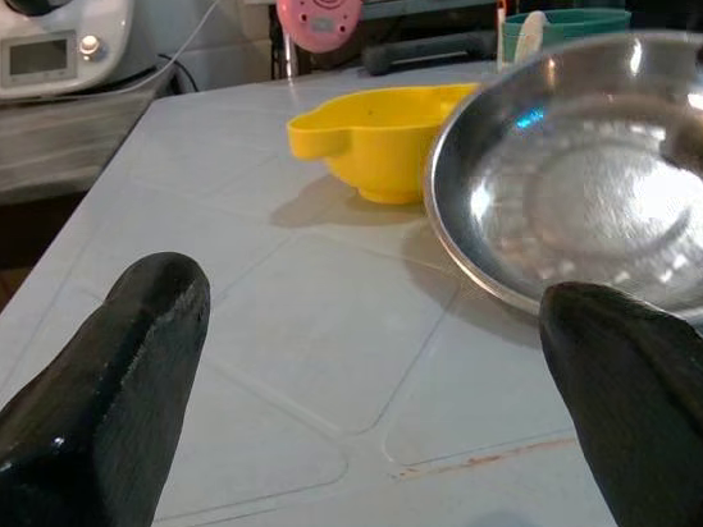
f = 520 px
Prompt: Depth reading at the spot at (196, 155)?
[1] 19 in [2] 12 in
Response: 1

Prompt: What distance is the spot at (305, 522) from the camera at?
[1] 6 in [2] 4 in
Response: 1

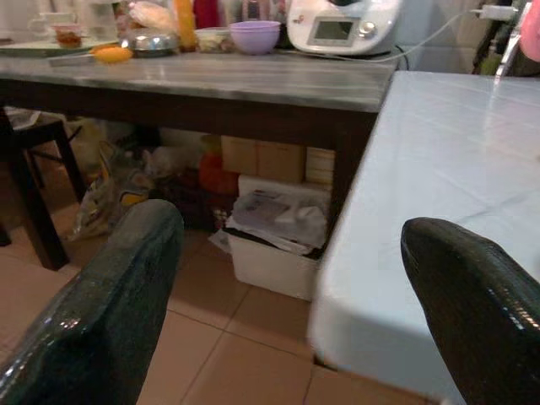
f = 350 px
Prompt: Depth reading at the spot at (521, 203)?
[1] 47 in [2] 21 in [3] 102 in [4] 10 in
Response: 4

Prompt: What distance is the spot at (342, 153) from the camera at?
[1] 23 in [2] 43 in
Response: 1

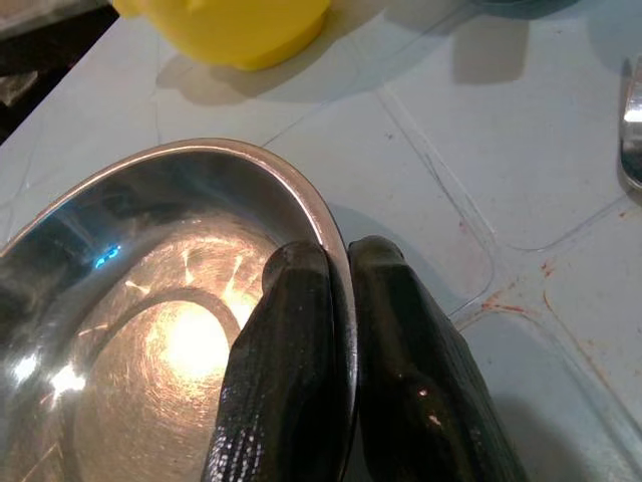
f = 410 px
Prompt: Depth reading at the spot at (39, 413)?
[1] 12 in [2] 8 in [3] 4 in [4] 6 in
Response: 4

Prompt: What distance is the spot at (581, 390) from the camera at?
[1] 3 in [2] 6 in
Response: 1

